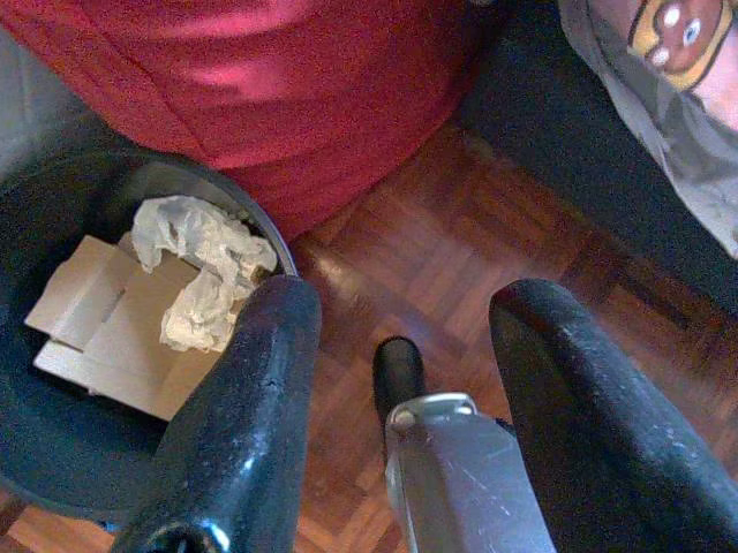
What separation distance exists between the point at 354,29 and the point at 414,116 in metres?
0.207

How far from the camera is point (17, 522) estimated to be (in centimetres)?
62.2

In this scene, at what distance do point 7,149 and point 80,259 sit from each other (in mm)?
128

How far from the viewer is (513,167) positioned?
66.2 cm

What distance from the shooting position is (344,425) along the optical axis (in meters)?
0.634

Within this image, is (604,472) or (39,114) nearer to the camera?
(604,472)

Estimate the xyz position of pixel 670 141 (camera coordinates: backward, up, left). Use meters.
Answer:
(-0.404, 0.120, -0.265)

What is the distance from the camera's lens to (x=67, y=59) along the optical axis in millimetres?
237

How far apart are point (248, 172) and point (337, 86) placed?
0.358 feet

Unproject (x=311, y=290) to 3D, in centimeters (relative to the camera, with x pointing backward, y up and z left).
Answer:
(-10.1, -0.3, 1.3)

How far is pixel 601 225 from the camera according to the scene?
623 millimetres

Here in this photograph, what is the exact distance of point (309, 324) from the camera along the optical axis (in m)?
0.087

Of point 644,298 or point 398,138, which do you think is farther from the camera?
point 644,298

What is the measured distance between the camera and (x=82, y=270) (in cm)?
44.9

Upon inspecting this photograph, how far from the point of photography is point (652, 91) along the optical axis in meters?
0.364

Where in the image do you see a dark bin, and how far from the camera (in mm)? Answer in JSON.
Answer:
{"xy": [53, 201], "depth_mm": 409}

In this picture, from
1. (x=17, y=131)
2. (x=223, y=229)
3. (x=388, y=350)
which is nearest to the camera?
(x=17, y=131)

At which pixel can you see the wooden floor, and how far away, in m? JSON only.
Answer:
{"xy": [460, 232], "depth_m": 0.657}

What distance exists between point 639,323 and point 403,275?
34.2 cm
